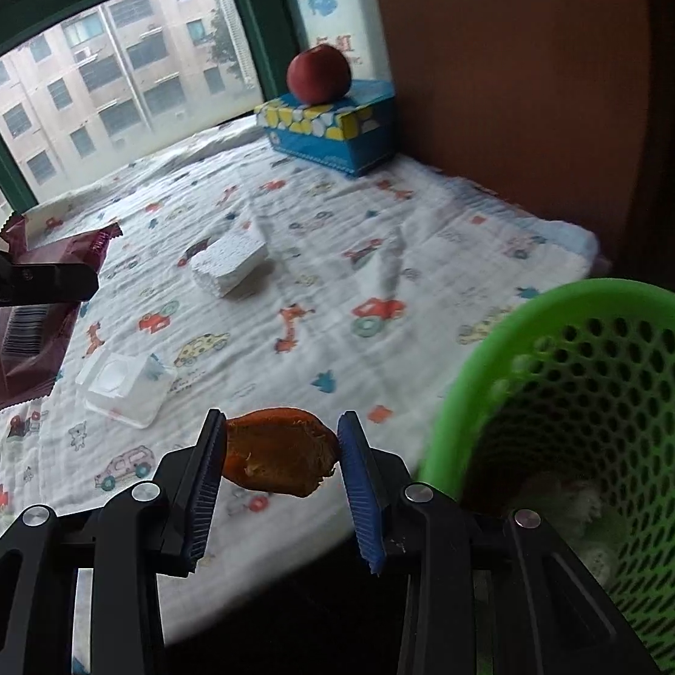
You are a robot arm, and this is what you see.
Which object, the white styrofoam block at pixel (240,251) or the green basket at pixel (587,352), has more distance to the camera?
The white styrofoam block is further.
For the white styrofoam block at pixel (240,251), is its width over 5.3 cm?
yes
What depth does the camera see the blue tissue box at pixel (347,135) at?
The blue tissue box at pixel (347,135) sits about 39.3 cm away.
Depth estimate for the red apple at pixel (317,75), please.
That's 39.7 cm.
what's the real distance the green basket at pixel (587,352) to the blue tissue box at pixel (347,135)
It's about 34.0 cm.
